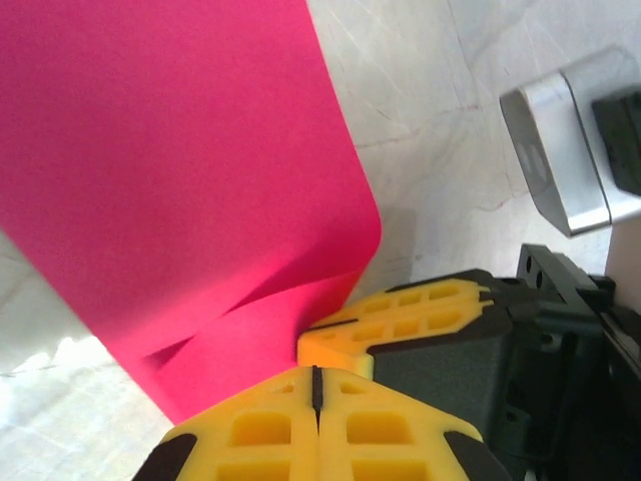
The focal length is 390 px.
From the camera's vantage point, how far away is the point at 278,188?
0.123m

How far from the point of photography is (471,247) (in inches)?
7.46

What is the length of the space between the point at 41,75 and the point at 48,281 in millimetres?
47

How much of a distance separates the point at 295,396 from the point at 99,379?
0.212 ft

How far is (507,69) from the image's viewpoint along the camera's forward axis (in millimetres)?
169

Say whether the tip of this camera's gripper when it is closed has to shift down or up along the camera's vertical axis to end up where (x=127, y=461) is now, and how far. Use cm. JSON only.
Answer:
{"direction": "down", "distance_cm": 3.2}

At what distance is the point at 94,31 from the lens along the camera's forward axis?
0.283 feet

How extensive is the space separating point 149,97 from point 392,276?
11.1 cm

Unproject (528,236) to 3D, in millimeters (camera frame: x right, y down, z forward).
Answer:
(119, -3, 218)

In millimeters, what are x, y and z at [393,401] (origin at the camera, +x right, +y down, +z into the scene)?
(15, 30, 73)

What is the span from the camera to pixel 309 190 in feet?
0.423

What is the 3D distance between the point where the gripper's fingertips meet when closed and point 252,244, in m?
0.050

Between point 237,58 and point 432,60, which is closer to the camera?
point 237,58

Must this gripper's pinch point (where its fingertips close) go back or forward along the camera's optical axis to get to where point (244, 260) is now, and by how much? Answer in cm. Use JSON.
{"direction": "forward", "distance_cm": 3.0}

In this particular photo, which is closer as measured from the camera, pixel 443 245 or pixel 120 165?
pixel 120 165

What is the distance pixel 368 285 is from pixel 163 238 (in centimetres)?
8.2

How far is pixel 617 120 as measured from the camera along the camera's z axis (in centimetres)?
8.2

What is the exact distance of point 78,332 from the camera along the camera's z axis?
10.1 cm

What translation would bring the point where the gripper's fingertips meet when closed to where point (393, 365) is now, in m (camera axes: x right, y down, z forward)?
(0.020, -0.002, 0.014)

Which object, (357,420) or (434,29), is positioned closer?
(357,420)

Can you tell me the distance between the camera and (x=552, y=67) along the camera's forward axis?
188 mm

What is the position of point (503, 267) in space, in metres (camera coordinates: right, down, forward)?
(0.102, 0.014, 0.211)

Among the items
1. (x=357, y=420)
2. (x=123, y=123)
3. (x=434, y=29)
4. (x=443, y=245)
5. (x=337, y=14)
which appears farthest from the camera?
(x=443, y=245)

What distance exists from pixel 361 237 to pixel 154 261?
0.073 meters

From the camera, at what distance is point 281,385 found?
8.0 centimetres

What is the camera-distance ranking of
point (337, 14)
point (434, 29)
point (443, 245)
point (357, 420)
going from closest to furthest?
point (357, 420)
point (337, 14)
point (434, 29)
point (443, 245)
